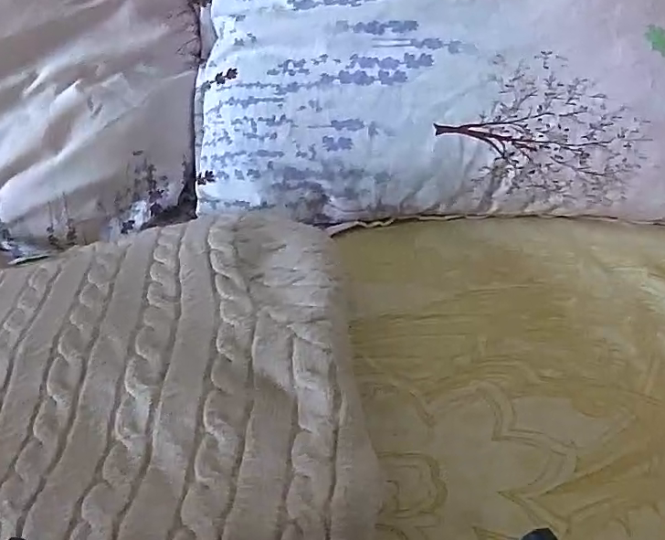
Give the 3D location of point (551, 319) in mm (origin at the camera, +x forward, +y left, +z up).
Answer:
(270, -111, -21)

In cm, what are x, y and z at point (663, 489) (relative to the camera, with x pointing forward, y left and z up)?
(17.2, -12.6, -7.4)

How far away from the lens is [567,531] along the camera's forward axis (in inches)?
6.37

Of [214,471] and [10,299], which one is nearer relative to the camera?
[214,471]

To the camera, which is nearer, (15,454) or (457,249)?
(15,454)

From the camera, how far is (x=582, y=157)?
1.075 feet

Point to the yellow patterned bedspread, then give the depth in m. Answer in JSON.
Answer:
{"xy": [600, 442], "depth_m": 0.196}

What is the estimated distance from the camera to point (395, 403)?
0.731 ft

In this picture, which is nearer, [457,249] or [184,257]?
[184,257]

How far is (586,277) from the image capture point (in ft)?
1.000

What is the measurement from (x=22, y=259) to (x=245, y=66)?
203mm

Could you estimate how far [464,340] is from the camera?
0.259 metres

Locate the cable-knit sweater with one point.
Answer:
[90,442]

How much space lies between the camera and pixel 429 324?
0.890 ft

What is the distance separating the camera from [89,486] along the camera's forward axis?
0.137 m

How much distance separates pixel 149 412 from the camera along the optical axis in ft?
0.538

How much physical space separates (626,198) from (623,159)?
0.029 metres

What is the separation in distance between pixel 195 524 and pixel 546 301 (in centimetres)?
22.2

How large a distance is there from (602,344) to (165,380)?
199 millimetres
